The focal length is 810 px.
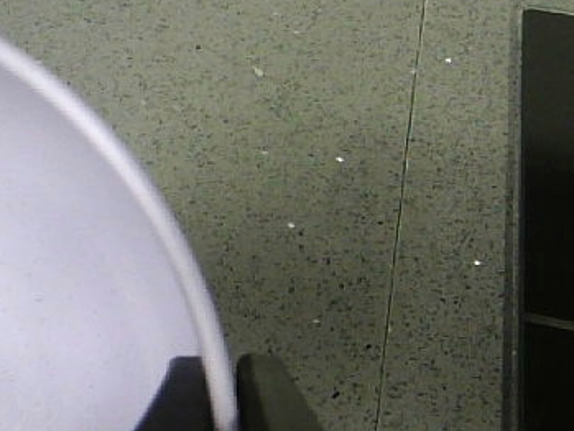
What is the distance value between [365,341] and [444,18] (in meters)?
0.231

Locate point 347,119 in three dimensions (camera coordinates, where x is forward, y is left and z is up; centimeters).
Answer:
(45.6, -3.3, 5.3)

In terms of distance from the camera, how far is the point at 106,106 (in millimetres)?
449

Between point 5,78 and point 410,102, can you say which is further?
point 410,102

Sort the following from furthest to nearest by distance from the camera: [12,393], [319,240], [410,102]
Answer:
[410,102] → [319,240] → [12,393]

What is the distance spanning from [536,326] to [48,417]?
0.283m

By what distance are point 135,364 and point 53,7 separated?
0.403m

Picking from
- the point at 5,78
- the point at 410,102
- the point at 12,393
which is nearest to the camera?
the point at 5,78

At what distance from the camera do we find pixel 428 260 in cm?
40.4

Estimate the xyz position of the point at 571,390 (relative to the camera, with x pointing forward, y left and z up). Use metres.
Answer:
(0.367, -0.123, -0.076)

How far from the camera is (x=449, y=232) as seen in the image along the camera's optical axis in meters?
0.415

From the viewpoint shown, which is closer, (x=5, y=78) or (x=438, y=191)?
(x=5, y=78)

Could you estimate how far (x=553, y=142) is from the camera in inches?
17.75

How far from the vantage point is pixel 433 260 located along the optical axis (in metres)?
0.405

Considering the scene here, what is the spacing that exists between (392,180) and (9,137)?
12.27 inches

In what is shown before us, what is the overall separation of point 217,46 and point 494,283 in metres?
0.210

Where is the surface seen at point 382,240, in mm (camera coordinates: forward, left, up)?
(410, -47, -13)

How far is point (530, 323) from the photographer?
38.5cm

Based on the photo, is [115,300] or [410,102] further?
[410,102]

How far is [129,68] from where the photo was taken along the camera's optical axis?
0.468m

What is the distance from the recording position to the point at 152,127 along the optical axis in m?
0.443

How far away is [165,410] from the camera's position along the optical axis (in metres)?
0.097

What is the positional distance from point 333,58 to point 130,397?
1.205ft
